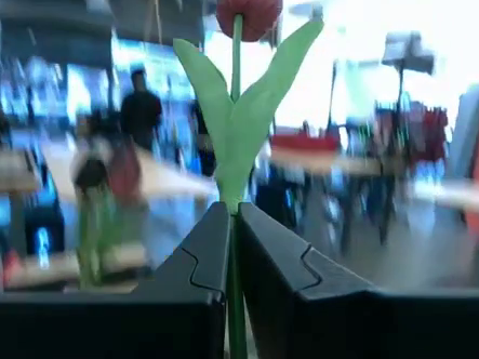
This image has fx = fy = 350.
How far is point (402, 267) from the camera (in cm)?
290.6
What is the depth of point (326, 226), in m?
3.340
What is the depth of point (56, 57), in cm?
456.5
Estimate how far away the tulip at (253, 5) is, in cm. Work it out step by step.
Physical span ≈ 2.6 cm
Opposite edges: (216, 5), (281, 5)
Apparent span = 281 − 216 = 65 px
Depth = focal length × physical span ÷ apparent span = 350 × 2.6 ÷ 65 = 14.0 cm
